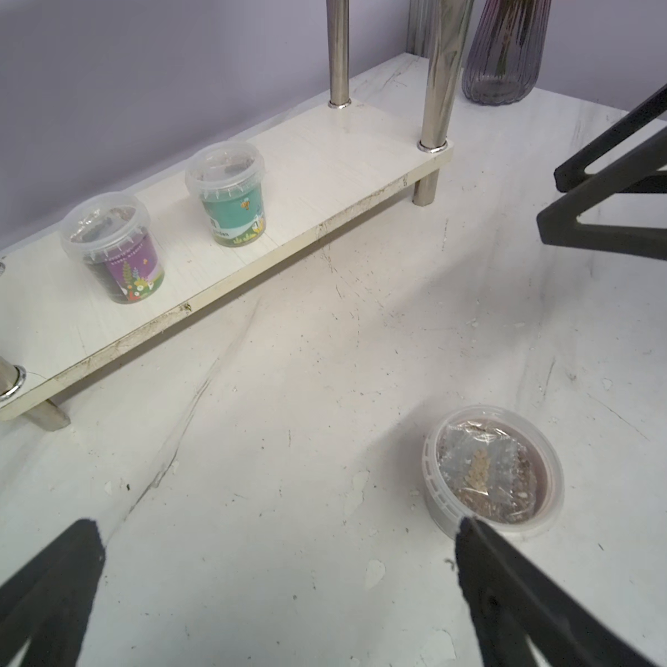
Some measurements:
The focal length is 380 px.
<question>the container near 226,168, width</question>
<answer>The estimated width of the container near 226,168 is 5.7cm.</answer>
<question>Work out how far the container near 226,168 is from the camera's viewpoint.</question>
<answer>Relative to the camera, the container near 226,168 sits at a depth of 32.6cm.</answer>
